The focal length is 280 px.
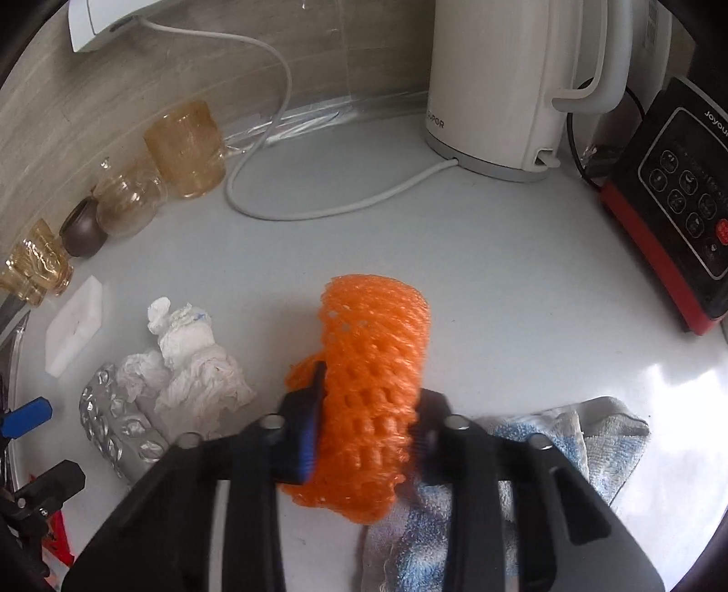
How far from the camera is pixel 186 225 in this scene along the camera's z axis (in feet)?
0.714

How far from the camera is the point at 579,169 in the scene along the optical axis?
0.210m

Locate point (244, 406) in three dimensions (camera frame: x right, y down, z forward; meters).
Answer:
(-0.063, 0.057, 0.133)

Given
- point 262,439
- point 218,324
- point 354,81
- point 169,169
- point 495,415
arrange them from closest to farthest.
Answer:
point 262,439, point 495,415, point 218,324, point 169,169, point 354,81

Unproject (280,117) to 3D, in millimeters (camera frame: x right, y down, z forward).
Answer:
(-96, -210, 262)

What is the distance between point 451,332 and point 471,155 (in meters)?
0.168

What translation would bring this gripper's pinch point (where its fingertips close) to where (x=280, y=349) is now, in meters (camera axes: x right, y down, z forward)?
(-0.047, -0.009, 0.021)

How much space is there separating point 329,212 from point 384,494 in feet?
0.598

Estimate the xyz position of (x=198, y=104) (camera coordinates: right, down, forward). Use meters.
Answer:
(-0.156, -0.184, 0.181)

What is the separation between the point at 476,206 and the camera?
20.1cm

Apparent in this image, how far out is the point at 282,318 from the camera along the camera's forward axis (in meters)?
0.160

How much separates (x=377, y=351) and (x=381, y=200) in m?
0.156

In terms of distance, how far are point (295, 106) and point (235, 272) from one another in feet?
0.727

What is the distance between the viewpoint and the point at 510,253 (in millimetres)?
175

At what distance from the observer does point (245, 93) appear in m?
0.225

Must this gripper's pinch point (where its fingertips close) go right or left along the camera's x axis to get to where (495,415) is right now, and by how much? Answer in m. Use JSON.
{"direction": "right", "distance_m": 0.066}

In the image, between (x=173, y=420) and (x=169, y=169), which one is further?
(x=169, y=169)

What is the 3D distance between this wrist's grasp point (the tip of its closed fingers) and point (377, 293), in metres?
0.051

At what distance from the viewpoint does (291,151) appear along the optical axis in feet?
0.865

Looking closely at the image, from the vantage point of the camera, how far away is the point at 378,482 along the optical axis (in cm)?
6.7

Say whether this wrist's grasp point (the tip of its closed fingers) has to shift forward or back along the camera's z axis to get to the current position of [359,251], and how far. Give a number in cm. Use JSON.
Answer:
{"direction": "forward", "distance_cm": 5.4}

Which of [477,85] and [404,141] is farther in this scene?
[404,141]

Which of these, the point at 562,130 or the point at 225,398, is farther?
the point at 562,130

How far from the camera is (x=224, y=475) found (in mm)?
65

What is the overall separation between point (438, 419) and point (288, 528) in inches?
3.83

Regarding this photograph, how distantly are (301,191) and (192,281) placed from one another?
0.381 ft

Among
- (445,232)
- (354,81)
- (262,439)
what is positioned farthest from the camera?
(354,81)
